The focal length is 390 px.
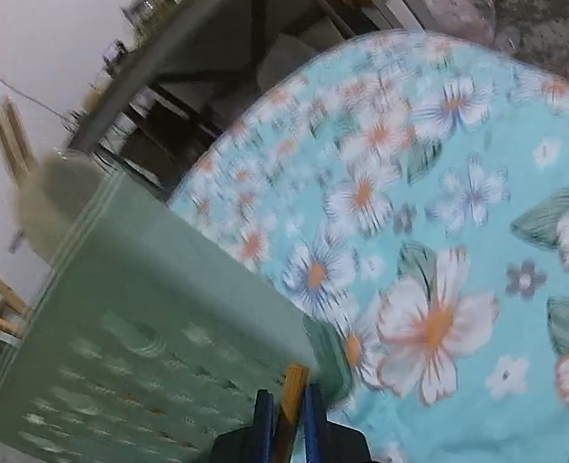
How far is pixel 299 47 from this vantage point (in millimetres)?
1188

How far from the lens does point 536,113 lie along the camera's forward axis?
18.2 cm

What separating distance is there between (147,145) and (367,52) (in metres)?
1.339

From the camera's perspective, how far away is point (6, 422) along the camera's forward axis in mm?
154

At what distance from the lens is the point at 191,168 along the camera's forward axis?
1.149m

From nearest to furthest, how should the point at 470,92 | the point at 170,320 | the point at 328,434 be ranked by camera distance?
the point at 328,434, the point at 170,320, the point at 470,92

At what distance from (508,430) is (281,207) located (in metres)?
0.243

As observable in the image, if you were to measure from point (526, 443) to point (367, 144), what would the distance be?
22.3 cm

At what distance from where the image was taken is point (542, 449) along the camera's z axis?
0.093 metres

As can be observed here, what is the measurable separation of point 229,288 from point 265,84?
3.858 feet

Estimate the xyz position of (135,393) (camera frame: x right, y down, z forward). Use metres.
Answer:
(-0.068, 0.070, 0.156)

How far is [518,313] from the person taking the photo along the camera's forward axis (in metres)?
0.132

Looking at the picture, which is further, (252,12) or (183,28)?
(252,12)

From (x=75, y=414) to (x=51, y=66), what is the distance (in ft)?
7.586

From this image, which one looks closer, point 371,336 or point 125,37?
point 371,336

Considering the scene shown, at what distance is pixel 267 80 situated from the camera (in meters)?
1.225

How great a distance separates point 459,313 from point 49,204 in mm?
188

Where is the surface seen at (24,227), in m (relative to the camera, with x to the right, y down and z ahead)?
(-0.125, -0.008, 0.159)

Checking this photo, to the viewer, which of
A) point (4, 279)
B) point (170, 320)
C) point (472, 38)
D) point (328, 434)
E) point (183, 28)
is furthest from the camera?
point (4, 279)

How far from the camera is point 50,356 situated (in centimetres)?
13.6

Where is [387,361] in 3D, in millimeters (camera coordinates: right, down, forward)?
(47, 58, 166)

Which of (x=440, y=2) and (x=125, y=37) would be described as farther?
(x=125, y=37)

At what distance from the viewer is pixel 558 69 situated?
33.88 inches
